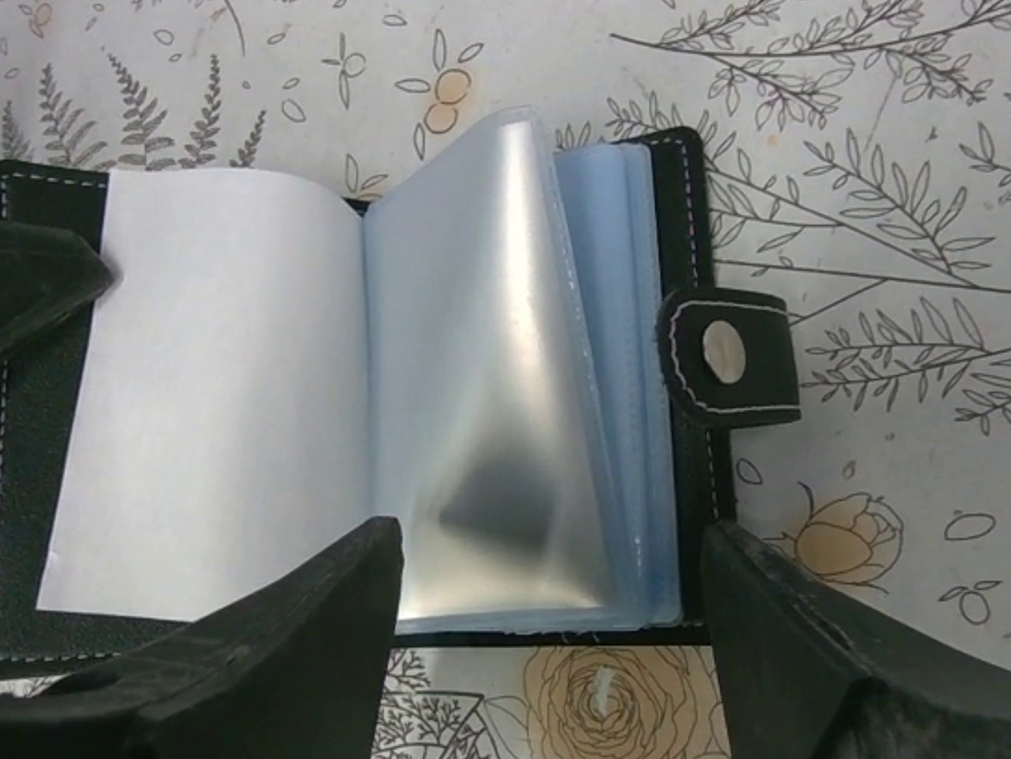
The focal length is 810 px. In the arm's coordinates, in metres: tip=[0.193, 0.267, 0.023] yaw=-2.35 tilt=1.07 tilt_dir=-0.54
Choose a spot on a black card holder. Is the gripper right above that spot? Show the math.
Black card holder: pixel (30, 641)
Going straight down, the gripper lands at: (550, 539)
Offset right in the image ≈ -0.094 m
Offset up in the image ≈ -0.019 m
Image right, in the arm's axes = (cos(yaw), sin(yaw)) = (cos(-2.35), sin(-2.35)) = (-0.703, -0.711)
Image up, in the arm's axes = (-sin(yaw), cos(yaw)) = (0.711, -0.703)
Move = offset right × image right + offset up × image up = -0.094 × (-0.703, -0.711) + (-0.019) × (0.711, -0.703) = (0.053, 0.080) m
Goal = tip + move = (0.193, 0.267) + (0.053, 0.080) = (0.246, 0.347) m
Distance to move = √(0.053² + 0.080²) = 0.096 m
Lined up (within 0.02 m)? 0.096 ≥ 0.02, so no
